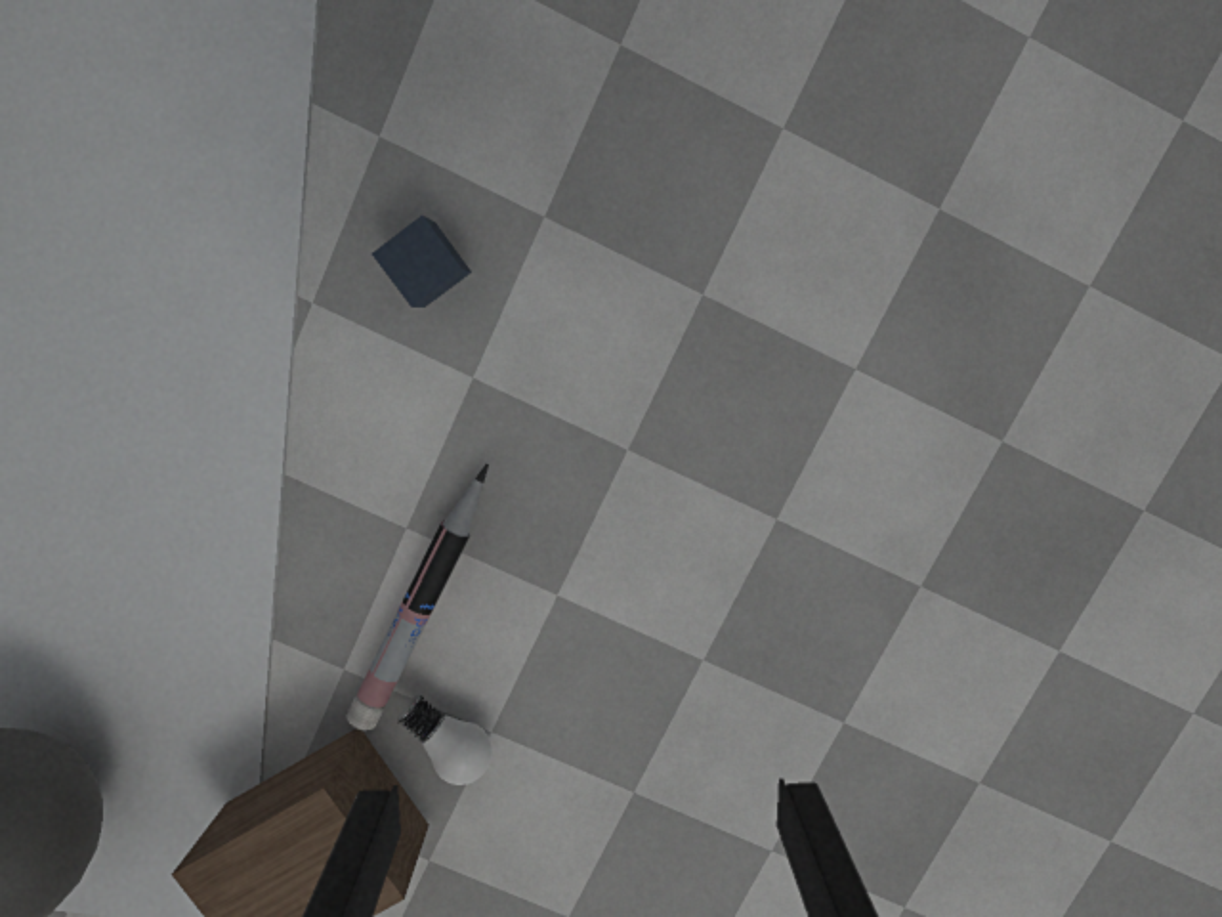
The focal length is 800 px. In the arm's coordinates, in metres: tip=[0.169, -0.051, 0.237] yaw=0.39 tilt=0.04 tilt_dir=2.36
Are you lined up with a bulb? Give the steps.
Bulb: at (447, 742)
Going straight down, the gripper lands at: (594, 565)
Offset right in the image ≈ -0.050 m
Offset up in the image ≈ -0.056 m
Image right, in the arm's axes = (cos(yaw), sin(yaw)) = (cos(0.39), sin(0.39)) = (0.925, 0.380)
Image up, in the arm's axes = (-sin(yaw), cos(yaw)) = (-0.380, 0.925)
Move = offset right × image right + offset up × image up = -0.050 × (0.925, 0.380) + (-0.056) × (-0.380, 0.925) = (-0.025, -0.071) m
Target = tip + move = (0.169, -0.051) + (-0.025, -0.071) = (0.144, -0.122) m
Length of the move = √((-0.025)² + (-0.071)²) = 0.075 m
Lined up (within 0.02 m)? 0.075 ≥ 0.02, so no
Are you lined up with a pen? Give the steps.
Pen: at (415, 610)
Going straight down, the gripper lands at: (594, 565)
Offset right in the image ≈ -0.061 m
Offset up in the image ≈ -0.012 m
Image right, in the arm's axes = (cos(yaw), sin(yaw)) = (cos(0.39), sin(0.39)) = (0.925, 0.380)
Image up, in the arm's axes = (-sin(yaw), cos(yaw)) = (-0.380, 0.925)
Move = offset right × image right + offset up × image up = -0.061 × (0.925, 0.380) + (-0.012) × (-0.380, 0.925) = (-0.052, -0.034) m
Target = tip + move = (0.169, -0.051) + (-0.052, -0.034) = (0.117, -0.085) m
Length of the move = √((-0.052)² + (-0.034)²) = 0.062 m
Lined up (within 0.02 m)? 0.062 ≥ 0.02, so no
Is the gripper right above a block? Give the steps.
Block: at (421, 262)
Going straight down, the gripper lands at: (594, 565)
Offset right in the image ≈ -0.053 m
Offset up in the image ≈ 0.103 m
Image right, in the arm's axes = (cos(yaw), sin(yaw)) = (cos(0.39), sin(0.39)) = (0.925, 0.380)
Image up, in the arm's axes = (-sin(yaw), cos(yaw)) = (-0.380, 0.925)
Move = offset right × image right + offset up × image up = -0.053 × (0.925, 0.380) + 0.103 × (-0.380, 0.925) = (-0.088, 0.075) m
Target = tip + move = (0.169, -0.051) + (-0.088, 0.075) = (0.081, 0.024) m
Length of the move = √((-0.088)² + 0.075²) = 0.116 m
Lined up (within 0.02 m)? 0.116 ≥ 0.02, so no
